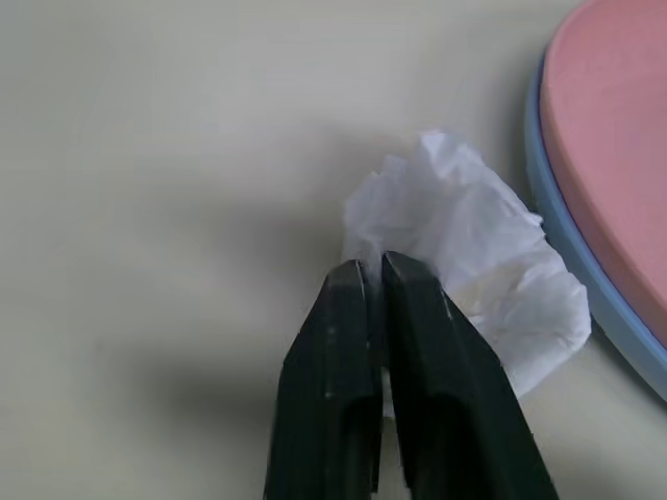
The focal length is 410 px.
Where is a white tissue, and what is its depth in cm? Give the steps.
Location: (439, 207)
Edge pixels: (371, 175), (584, 342)
Apparent size = √((584 − 371)² + (342 − 175)²) = 271 px
True size ≈ 6.3 cm
Depth = focal length × true size ÷ apparent size = 410 × 6.3 ÷ 271 = 9.5 cm
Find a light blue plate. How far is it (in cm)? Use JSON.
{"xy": [633, 339], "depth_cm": 10.0}
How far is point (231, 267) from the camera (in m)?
0.116
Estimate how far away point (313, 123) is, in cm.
14.7
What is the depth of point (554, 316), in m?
0.082
